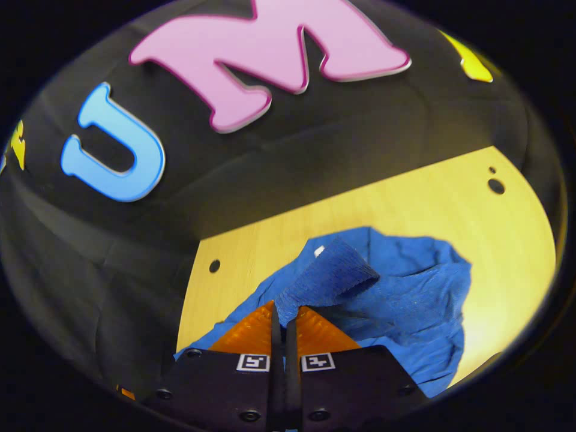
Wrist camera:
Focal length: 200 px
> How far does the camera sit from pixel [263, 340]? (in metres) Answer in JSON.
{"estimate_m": 0.079}
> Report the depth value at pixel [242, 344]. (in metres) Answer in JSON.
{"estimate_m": 0.073}
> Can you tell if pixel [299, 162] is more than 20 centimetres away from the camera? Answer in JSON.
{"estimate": true}
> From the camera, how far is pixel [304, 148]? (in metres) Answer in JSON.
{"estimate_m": 0.350}
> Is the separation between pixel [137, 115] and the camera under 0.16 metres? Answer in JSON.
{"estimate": false}
